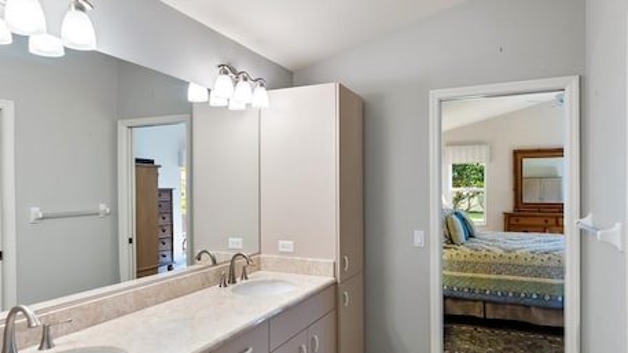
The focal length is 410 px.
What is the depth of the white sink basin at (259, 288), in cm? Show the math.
Edge pixels: (231, 289), (295, 286)
Physical size ~ 36.4 cm
Apparent size = sqrt((295 - 231)**2 + (289 - 286)**2) = 64 px
Depth = focal length * physical size / apparent size = 410 * 36.4 / 64 = 233.2 cm
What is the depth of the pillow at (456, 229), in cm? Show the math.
Edge pixels: (449, 214), (460, 244)
Physical size ~ 34.0 cm
Apparent size = sqrt((460 - 449)**2 + (244 - 214)**2) = 32 px
Depth = focal length * physical size / apparent size = 410 * 34.0 / 32 = 435.6 cm
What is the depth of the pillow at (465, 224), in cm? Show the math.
Edge pixels: (458, 210), (473, 238)
Physical size ~ 36.0 cm
Apparent size = sqrt((473 - 458)**2 + (238 - 210)**2) = 32 px
Depth = focal length * physical size / apparent size = 410 * 36.0 / 32 = 461.2 cm
